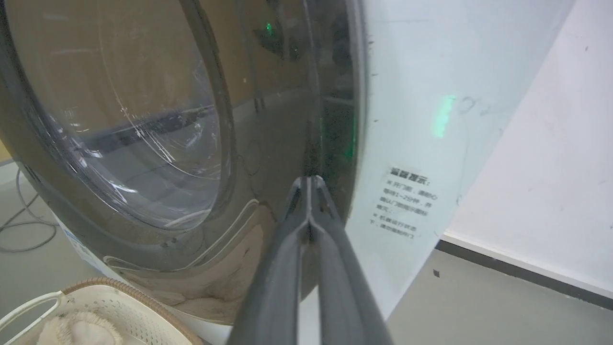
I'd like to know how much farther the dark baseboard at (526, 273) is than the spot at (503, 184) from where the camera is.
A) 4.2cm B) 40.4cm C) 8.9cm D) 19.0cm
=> C
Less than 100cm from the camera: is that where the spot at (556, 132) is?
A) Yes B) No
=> A
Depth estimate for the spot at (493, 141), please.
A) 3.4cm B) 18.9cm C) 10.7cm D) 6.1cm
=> C
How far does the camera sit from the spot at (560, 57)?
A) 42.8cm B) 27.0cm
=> A
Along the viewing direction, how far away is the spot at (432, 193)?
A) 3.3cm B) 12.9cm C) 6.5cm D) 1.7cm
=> B
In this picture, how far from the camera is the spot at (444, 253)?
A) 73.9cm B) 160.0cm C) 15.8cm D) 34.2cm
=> A
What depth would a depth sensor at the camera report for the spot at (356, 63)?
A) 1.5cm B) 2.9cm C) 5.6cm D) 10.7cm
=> D
